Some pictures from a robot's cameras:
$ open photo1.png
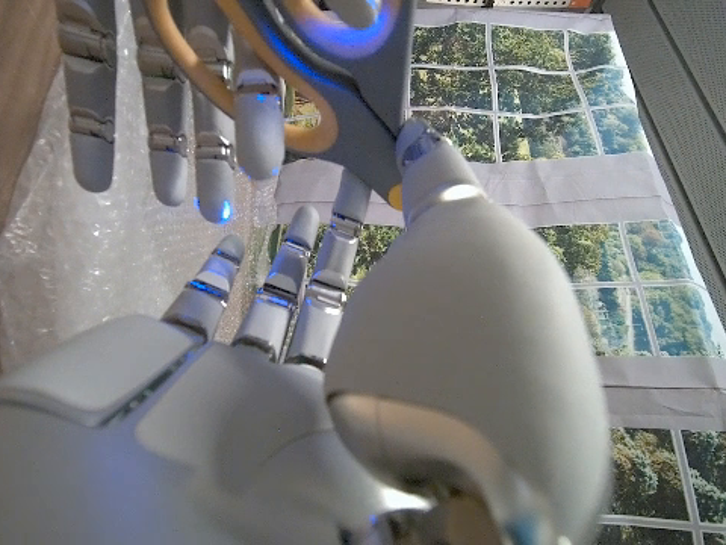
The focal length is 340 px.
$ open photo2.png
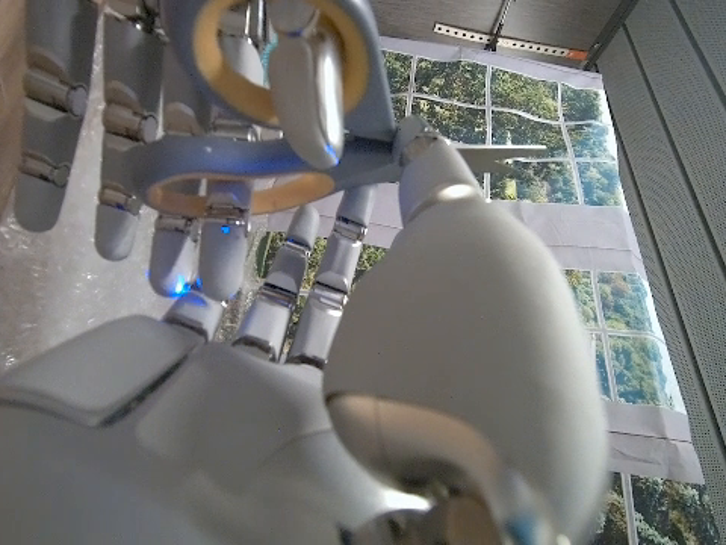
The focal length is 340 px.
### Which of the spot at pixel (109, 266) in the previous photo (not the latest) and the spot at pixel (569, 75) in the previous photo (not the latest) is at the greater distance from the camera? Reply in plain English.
Of the two, the spot at pixel (109, 266) in the previous photo (not the latest) and the spot at pixel (569, 75) in the previous photo (not the latest), the farther is the spot at pixel (569, 75) in the previous photo (not the latest).

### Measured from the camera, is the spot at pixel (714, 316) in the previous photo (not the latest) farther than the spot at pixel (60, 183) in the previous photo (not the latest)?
Yes

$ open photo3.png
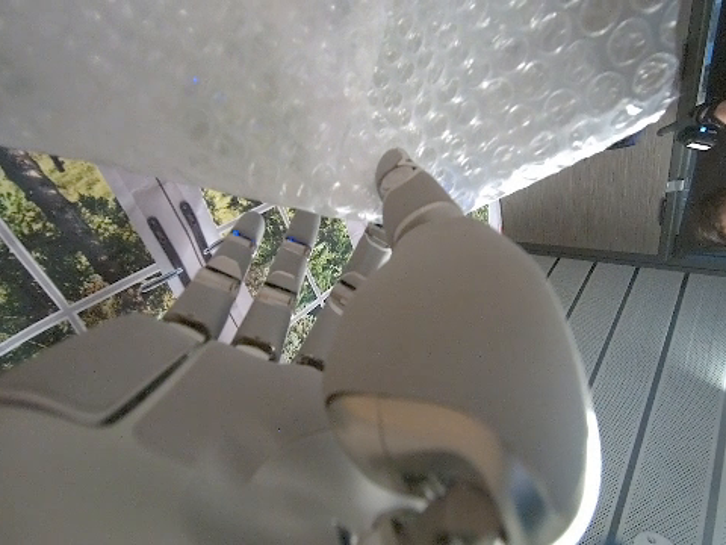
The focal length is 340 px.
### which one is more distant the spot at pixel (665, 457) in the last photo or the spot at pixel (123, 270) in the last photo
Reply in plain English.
Given the spot at pixel (665, 457) in the last photo and the spot at pixel (123, 270) in the last photo, the farther one from the lens is the spot at pixel (665, 457) in the last photo.

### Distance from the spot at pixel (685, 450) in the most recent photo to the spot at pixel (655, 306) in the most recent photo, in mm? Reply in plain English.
The distance of the spot at pixel (655, 306) in the most recent photo from the spot at pixel (685, 450) in the most recent photo is about 649 mm.

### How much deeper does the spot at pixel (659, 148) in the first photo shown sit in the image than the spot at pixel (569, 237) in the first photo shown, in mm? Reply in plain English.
Relative to the spot at pixel (569, 237) in the first photo shown, the spot at pixel (659, 148) in the first photo shown is further back by 744 mm.

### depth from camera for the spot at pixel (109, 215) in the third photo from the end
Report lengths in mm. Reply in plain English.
The z-distance from the camera to the spot at pixel (109, 215) in the third photo from the end is 246 mm.

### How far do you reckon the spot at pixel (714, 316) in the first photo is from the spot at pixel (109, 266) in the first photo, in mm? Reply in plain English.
The 3D distance between the spot at pixel (714, 316) in the first photo and the spot at pixel (109, 266) in the first photo comes to 825 mm.

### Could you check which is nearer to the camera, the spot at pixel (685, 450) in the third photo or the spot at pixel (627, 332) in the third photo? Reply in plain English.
Of the spot at pixel (685, 450) in the third photo and the spot at pixel (627, 332) in the third photo, the shallower in depth is the spot at pixel (685, 450) in the third photo.

